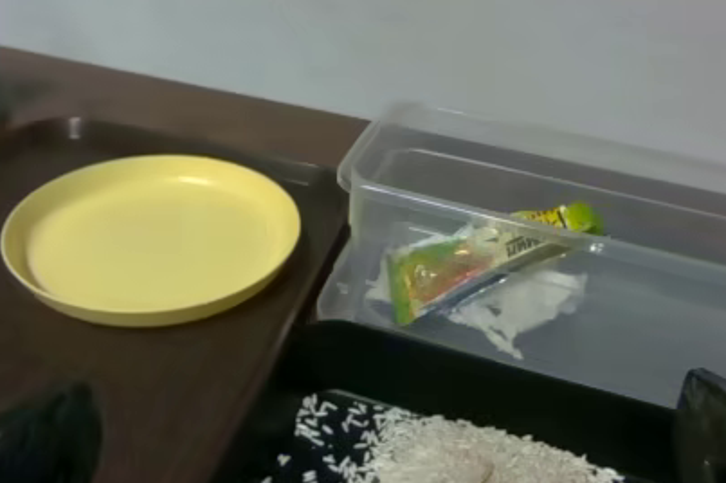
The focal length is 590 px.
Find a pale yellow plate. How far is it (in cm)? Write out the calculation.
Pixel: (150, 240)
Opposite edges: (0, 240), (296, 240)
Size in pixels = 296 - 0 = 296 px
True size: about 18.1 cm
Depth = focal length * true size / size in pixels = 590 * 18.1 / 296 = 36.1 cm
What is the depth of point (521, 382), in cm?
28.4
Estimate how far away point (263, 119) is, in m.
0.60
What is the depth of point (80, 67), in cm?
66.5
